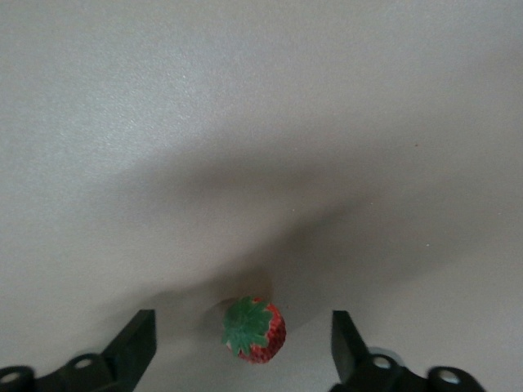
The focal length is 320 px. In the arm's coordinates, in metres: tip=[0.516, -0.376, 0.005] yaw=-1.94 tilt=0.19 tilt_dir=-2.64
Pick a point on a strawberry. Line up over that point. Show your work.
Strawberry: pixel (255, 332)
Spot straight below the gripper: (244, 319)
Offset right in the picture ≈ 0.004 m
Offset up in the picture ≈ 0.000 m
Picture right, in the arm's axes = (cos(yaw), sin(yaw)) = (cos(-1.94), sin(-1.94)) = (-0.361, -0.933)
Picture up, in the arm's axes = (-sin(yaw), cos(yaw)) = (0.933, -0.361)
Move = offset right · picture right + offset up · picture up = 0.004 · (-0.361, -0.933) + 0.000 · (0.933, -0.361) = (-0.001, -0.004) m
Target = tip + move = (0.516, -0.376) + (-0.001, -0.004) = (0.515, -0.380) m
Distance to move = √((-0.001)² + (-0.004)²) = 0.004 m
Lined up before moving (within 0.02 m)? 0.004 < 0.02, so yes
